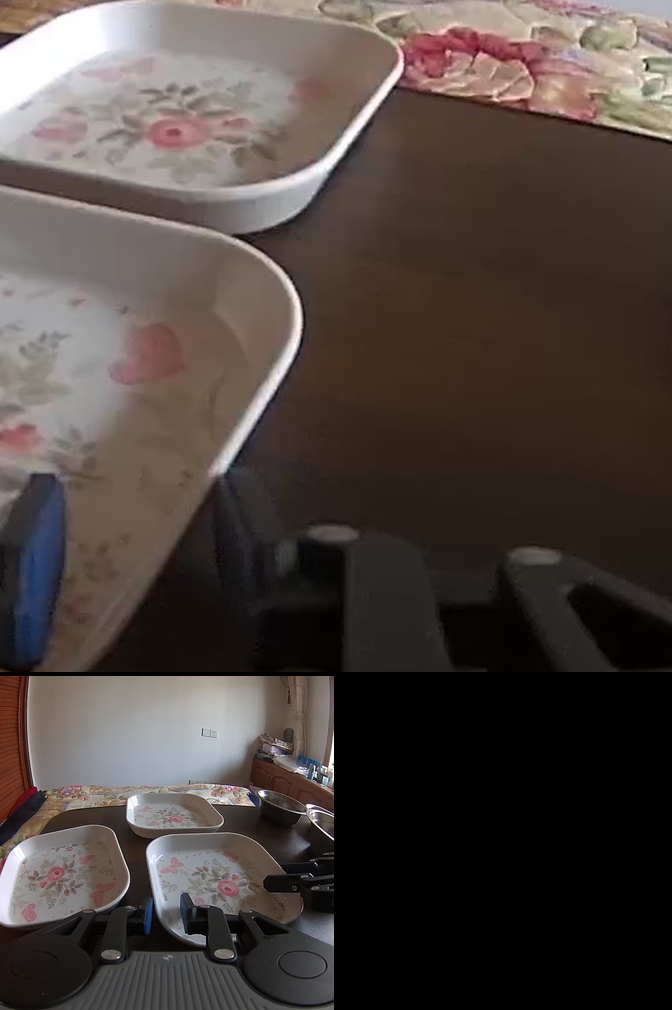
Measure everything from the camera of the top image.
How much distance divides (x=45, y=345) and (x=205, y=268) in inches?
1.40

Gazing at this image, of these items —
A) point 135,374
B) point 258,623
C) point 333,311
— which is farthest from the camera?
point 333,311

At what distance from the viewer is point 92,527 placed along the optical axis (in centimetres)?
14.5

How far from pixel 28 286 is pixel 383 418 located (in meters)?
0.081

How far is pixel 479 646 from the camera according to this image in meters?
0.089

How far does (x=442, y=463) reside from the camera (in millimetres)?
185

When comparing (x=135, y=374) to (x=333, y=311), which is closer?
(x=135, y=374)

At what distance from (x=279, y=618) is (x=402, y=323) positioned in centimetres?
13.3

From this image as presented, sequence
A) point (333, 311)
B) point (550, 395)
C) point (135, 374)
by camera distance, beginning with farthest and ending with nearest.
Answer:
point (333, 311), point (550, 395), point (135, 374)

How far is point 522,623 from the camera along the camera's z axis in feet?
0.269

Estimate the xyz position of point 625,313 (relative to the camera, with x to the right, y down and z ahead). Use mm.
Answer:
(74, -5, 228)

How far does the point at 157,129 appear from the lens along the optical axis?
0.294m

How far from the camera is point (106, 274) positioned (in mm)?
191

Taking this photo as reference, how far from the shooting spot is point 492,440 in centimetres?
19.1

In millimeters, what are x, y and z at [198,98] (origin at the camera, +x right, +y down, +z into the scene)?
(-47, -84, 317)

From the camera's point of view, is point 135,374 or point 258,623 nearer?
point 258,623

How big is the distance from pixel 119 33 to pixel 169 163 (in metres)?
0.108

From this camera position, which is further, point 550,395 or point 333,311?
point 333,311

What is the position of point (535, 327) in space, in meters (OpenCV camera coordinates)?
(0.048, -0.002, 0.221)

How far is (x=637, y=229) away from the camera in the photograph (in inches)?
10.21

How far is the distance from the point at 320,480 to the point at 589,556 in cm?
5.4

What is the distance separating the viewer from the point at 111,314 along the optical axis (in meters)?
0.186

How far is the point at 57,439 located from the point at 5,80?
0.628 feet
